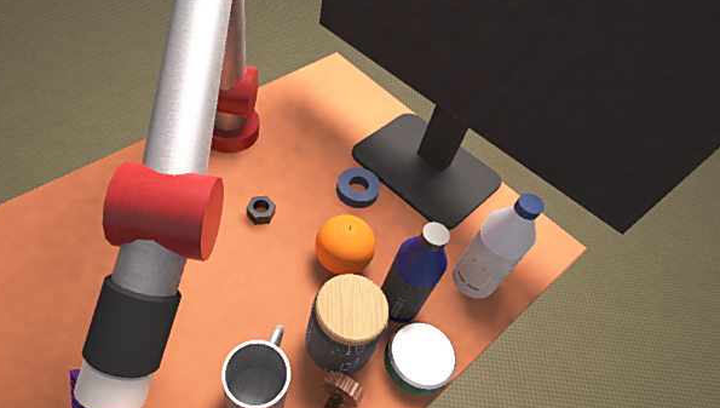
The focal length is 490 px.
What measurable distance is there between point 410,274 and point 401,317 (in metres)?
0.108

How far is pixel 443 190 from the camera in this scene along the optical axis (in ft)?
2.669

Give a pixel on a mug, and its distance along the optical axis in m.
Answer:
(257, 380), 0.580 m

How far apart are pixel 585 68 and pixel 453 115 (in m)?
0.201

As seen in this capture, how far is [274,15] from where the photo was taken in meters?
2.482

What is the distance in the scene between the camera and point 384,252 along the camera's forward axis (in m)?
0.732

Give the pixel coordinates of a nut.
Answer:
[260, 204]

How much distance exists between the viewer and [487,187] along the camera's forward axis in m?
0.835

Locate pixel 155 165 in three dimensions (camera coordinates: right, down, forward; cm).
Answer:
(-17.8, -3.4, 40.5)

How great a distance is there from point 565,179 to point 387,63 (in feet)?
1.024

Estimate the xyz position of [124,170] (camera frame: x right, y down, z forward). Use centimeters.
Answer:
(-20.1, -2.9, 39.4)

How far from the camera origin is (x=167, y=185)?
15.44 inches

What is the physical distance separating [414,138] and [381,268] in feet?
0.893

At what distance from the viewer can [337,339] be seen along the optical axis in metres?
0.530

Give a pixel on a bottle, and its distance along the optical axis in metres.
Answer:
(415, 273), 0.569 metres

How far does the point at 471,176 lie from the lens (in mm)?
844

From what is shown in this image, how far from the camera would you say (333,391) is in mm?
568
